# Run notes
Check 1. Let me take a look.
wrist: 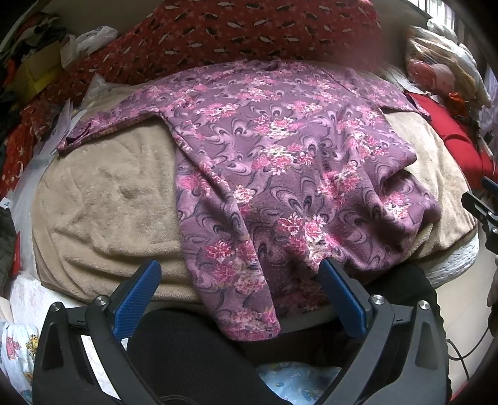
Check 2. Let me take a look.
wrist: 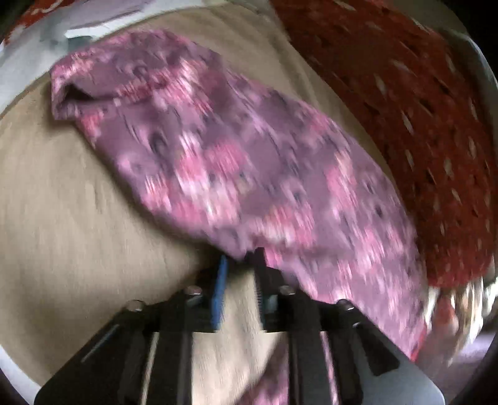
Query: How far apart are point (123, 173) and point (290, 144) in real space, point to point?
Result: 13.0 cm.
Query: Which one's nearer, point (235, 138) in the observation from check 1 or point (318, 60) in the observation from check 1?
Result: Point (235, 138) in the observation from check 1.
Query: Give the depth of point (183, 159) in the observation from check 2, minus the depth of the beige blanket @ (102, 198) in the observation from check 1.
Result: -9.1 cm.
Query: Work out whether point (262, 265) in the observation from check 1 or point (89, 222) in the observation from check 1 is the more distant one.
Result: Point (89, 222) in the observation from check 1.
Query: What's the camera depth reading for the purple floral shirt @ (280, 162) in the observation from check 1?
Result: 18.9 cm.
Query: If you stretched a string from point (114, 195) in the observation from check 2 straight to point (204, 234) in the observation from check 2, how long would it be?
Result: 6.3 cm.
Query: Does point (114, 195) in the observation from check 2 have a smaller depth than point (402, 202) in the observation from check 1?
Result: Yep.
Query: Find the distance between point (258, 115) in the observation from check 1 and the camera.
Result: 25.2 cm.
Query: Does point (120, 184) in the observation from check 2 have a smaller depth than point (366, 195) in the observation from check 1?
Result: Yep.
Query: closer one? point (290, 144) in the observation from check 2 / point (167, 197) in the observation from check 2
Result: Point (167, 197) in the observation from check 2.
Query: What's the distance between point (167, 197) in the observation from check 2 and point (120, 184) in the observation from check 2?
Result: 3.4 cm.
